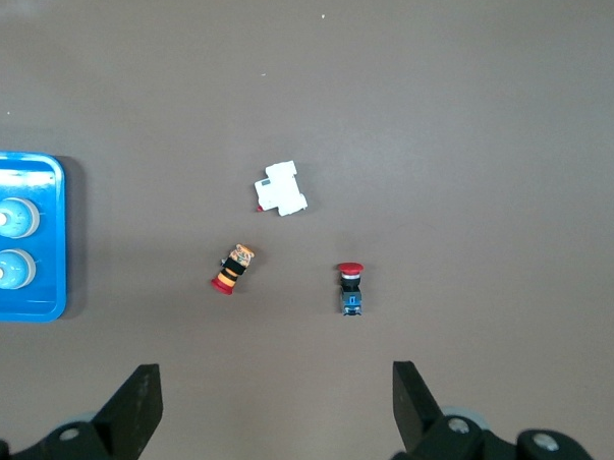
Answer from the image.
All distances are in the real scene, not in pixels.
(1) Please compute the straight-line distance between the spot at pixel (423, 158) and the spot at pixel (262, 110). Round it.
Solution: 26 centimetres
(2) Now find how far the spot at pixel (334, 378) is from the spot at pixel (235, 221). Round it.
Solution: 31 centimetres
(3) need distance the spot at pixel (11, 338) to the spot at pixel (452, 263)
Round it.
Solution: 74 centimetres
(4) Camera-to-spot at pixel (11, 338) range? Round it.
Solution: 64 centimetres
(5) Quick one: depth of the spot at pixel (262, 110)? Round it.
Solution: 61 centimetres
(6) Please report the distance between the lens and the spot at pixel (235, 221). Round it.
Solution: 63 centimetres
